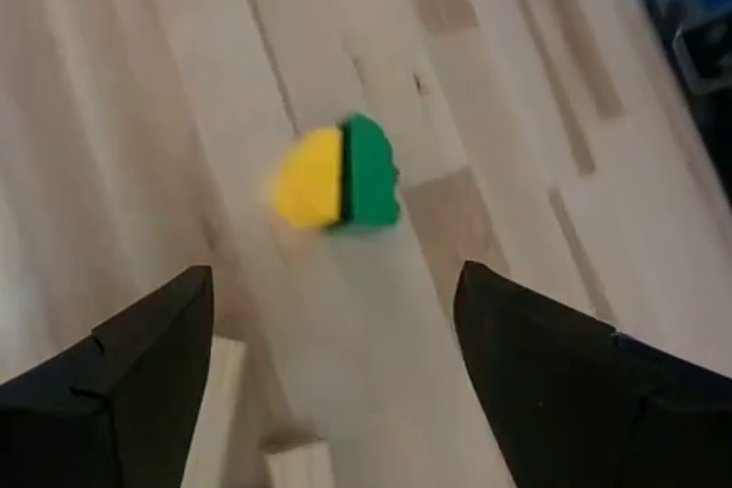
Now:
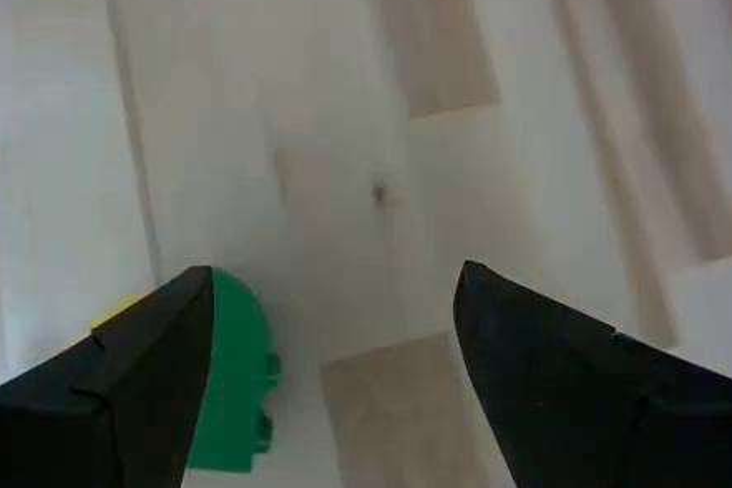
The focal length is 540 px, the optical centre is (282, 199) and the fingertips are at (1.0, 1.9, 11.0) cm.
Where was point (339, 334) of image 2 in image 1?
[410, 170]
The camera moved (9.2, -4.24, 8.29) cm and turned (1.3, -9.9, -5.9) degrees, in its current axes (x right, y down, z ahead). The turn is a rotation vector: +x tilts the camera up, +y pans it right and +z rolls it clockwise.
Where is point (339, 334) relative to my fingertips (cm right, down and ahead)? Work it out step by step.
Match in image 1: (410, 170)
Lens distortion: small
Corrected for the turn = (410, 170) rotated by (-1.3, 9.9, 5.9) degrees = (515, 200)
Shift in x = 515 - 339 = 176 px
Pixels from centre = 515 - 282 = 233 px
Depth = (focal length * move right - pixels from centre * move ahead) / shift = (540 * 9.2 - 233 * 8.29) / 176 = (4968 - 1931.57) / 176 = 3036.43 / 176 = 17.3 cm
Right of the camera = (x - centre x) * depth / focal length = (339 - 282) * 17.3 / 540 = 1.8 cm
Down from the camera = (y - centre y) * depth / focal length = (334 - 199) * 17.3 / 540 = 4.3 cm
From the fingertips = (right, down, depth) - fingertips = (1.8, 4.3, 17.3) - (1.0, 1.9, 11.0) = (0.8, 2.4, 6.3) cm
Between the fingers? no
